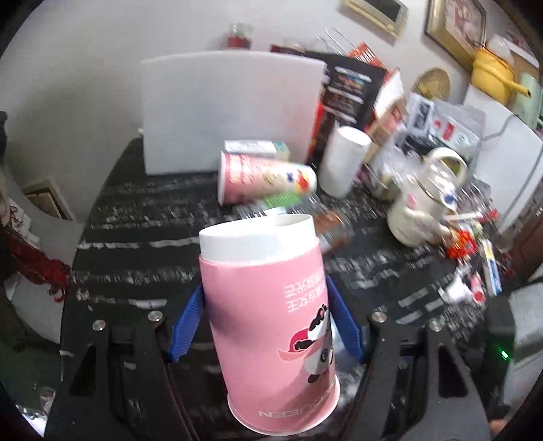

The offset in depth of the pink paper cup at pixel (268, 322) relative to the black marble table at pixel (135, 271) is -17.0 cm.
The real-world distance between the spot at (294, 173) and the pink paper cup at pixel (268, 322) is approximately 29.5 cm.
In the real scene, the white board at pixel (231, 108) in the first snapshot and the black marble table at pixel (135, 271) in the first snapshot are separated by 32.3 cm, point to point.
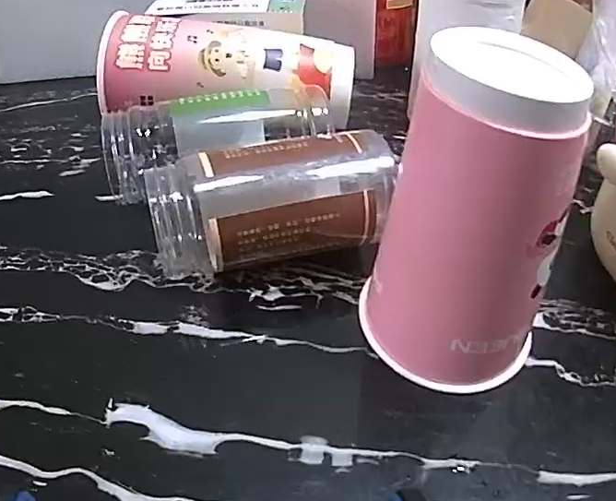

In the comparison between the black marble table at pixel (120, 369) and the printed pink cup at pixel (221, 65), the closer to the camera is the black marble table.
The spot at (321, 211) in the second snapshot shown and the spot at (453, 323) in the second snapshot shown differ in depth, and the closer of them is the spot at (453, 323) in the second snapshot shown.
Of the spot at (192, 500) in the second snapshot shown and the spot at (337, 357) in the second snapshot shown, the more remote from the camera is the spot at (337, 357) in the second snapshot shown.
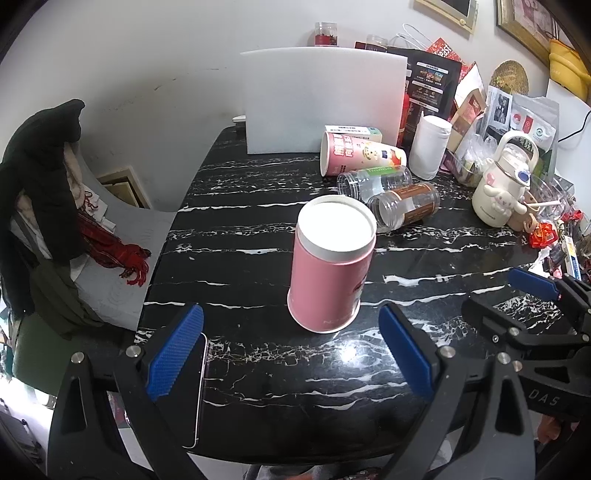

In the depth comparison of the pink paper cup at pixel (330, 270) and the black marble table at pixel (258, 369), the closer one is the pink paper cup.
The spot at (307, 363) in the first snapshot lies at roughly 8.7 cm from the camera.
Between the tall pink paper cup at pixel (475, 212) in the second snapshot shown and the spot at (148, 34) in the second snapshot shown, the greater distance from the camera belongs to the spot at (148, 34) in the second snapshot shown.
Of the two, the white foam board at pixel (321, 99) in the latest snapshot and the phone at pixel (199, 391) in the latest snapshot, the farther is the white foam board.
